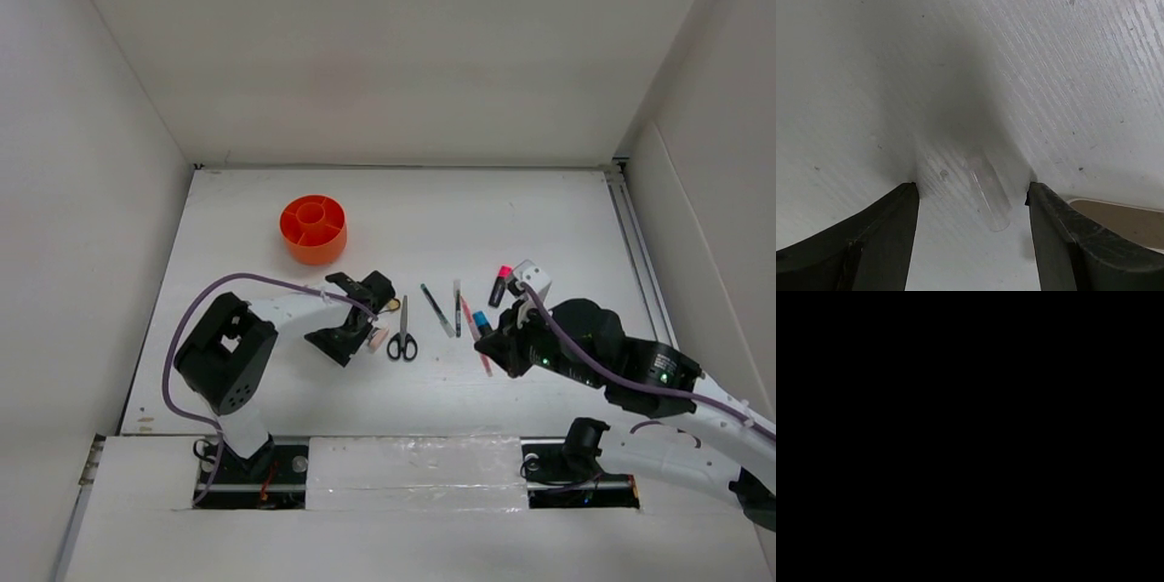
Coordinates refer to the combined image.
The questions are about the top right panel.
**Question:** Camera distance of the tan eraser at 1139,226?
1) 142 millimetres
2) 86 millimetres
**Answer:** 1

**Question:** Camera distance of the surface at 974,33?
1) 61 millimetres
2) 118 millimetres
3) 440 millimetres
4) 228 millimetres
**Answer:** 2

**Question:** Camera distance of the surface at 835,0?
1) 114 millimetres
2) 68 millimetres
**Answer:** 1

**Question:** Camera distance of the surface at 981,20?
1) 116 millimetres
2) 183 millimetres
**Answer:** 1

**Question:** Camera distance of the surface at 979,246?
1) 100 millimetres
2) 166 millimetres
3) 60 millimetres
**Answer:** 2

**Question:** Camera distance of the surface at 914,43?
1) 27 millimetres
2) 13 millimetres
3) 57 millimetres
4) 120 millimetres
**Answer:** 4

